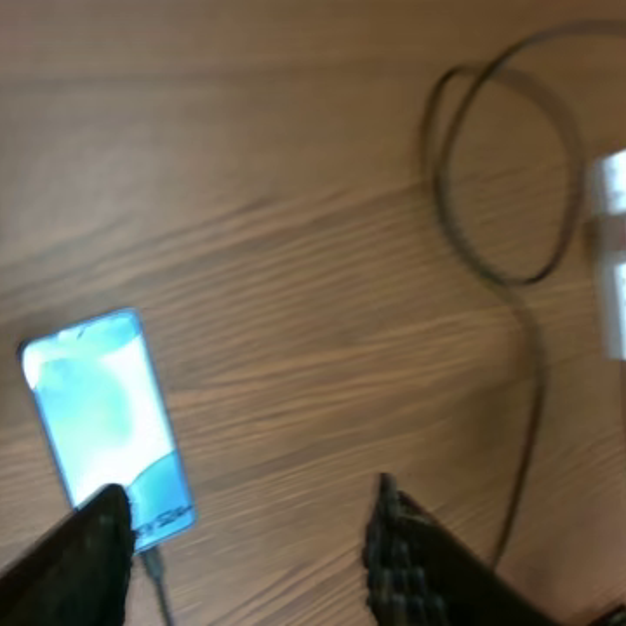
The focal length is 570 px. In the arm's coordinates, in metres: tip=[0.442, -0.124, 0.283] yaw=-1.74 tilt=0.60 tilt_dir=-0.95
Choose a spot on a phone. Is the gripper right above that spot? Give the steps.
Phone: at (86, 364)
Going straight down, the gripper lands at: (58, 349)
Error right in the picture: about 0.017 m
Error up in the picture: about -0.009 m
Picture right, in the arm's axes = (cos(yaw), sin(yaw)) = (cos(-1.74), sin(-1.74)) = (-0.168, -0.986)
Picture up, in the arm's axes = (-sin(yaw), cos(yaw)) = (0.986, -0.168)
Move = error right * picture right + error up * picture up = 0.017 * (-0.168, -0.986) + (-0.009) * (0.986, -0.168) = (-0.012, -0.015) m
Goal = tip + move = (0.442, -0.124) + (-0.012, -0.015) = (0.430, -0.139) m
Length of the move = sqrt((-0.012)^2 + (-0.015)^2) = 0.019 m
Lined up (within 0.02 m)? 0.019 < 0.02, so yes
